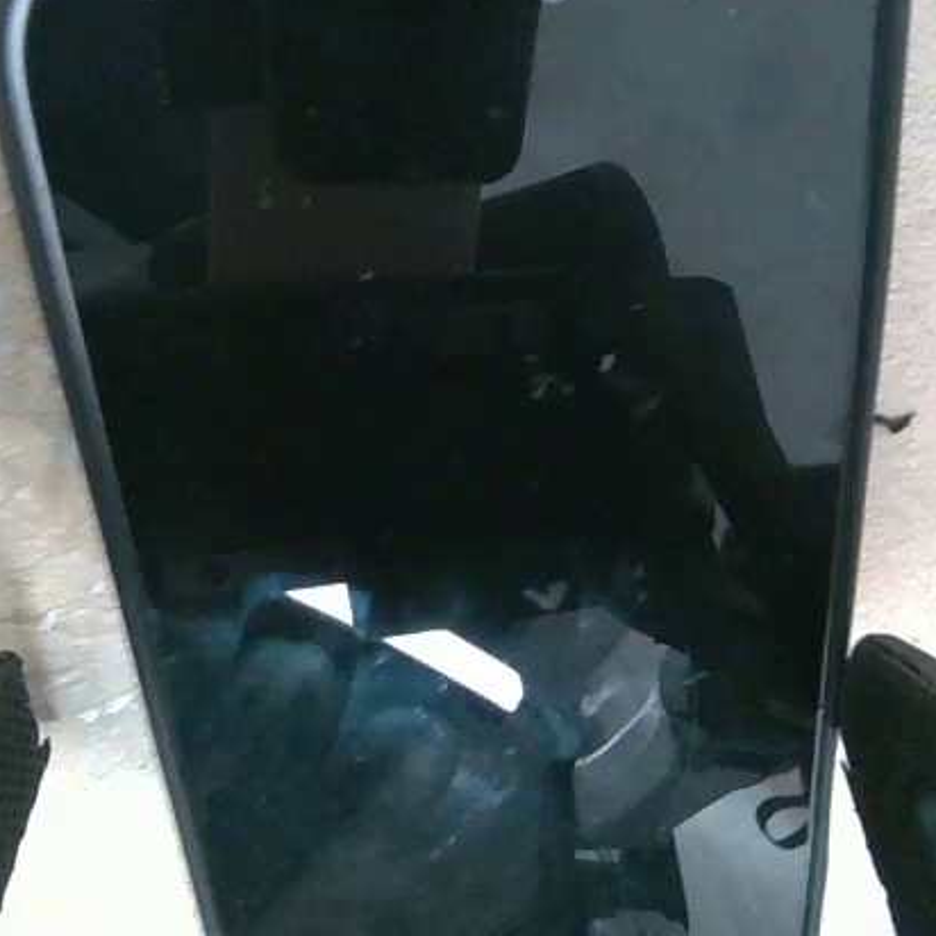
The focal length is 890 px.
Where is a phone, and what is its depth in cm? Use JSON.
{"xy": [453, 180], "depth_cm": 7.7}
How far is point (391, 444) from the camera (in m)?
0.085
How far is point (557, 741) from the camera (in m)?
0.099
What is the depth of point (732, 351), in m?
0.085
